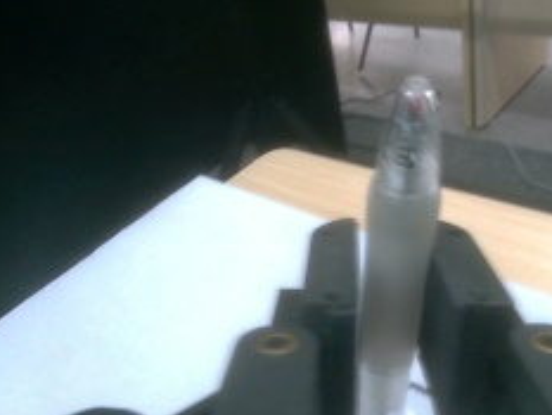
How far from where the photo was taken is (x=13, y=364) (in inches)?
14.26

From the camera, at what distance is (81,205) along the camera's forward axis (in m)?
1.203

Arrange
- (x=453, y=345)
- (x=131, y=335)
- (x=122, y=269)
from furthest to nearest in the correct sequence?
1. (x=122, y=269)
2. (x=131, y=335)
3. (x=453, y=345)

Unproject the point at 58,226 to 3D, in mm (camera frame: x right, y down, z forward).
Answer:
(-465, 43, 1179)

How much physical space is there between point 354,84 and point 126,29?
4.002ft

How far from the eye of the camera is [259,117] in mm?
1513

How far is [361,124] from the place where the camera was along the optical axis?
6.206 ft

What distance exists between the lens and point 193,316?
0.354 m

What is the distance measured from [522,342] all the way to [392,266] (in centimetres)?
2.5

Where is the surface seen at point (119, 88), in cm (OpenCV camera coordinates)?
(-34.1, -26.2, 120.5)

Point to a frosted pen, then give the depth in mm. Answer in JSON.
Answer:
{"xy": [399, 271], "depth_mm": 84}

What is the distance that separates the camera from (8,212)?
109.8 cm

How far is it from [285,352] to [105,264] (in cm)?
38.5

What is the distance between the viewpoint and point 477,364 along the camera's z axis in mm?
72

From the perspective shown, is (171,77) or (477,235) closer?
(477,235)

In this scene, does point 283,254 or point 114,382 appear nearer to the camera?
point 114,382

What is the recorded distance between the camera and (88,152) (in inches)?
46.67

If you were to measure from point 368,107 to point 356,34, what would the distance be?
710mm
